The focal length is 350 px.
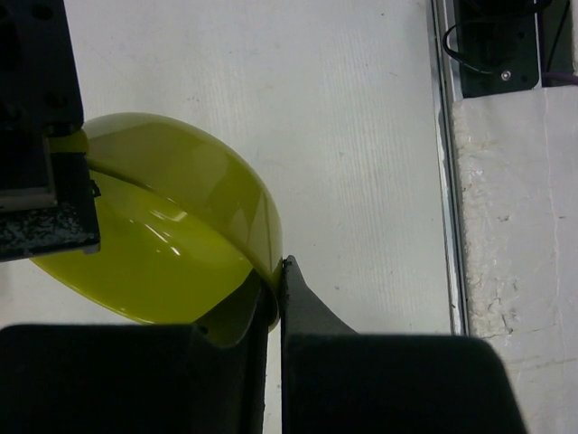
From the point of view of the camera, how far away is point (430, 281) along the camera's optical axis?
14.37 inches

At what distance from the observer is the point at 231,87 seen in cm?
34.2

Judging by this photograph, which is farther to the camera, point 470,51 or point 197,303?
point 470,51

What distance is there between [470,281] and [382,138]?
0.561 ft

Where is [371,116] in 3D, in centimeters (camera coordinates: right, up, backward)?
(7.6, 10.2, -34.7)

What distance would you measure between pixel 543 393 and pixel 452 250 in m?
0.185

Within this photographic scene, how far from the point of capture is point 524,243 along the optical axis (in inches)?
13.93

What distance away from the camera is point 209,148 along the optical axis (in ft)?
0.390

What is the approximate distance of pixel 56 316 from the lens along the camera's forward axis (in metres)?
0.363

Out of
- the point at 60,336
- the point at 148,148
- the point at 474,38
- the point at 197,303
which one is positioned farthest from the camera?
the point at 474,38

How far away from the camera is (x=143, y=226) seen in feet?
0.569

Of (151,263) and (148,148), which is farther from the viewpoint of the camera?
(151,263)

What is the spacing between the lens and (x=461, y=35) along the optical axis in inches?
13.07

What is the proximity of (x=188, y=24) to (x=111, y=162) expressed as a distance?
0.300 m

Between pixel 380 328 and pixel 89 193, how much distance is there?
343 mm

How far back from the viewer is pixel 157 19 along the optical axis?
13.19 inches

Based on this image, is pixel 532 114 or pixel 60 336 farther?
pixel 532 114

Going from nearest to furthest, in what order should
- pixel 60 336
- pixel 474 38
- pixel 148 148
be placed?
pixel 60 336 → pixel 148 148 → pixel 474 38

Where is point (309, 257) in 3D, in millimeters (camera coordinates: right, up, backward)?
(15, -38, -361)

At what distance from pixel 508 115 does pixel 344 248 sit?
8.10 inches

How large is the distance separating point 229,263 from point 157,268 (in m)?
0.038

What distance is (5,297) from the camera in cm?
36.0

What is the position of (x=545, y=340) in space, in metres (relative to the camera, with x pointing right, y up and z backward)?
(0.262, -0.126, -0.365)
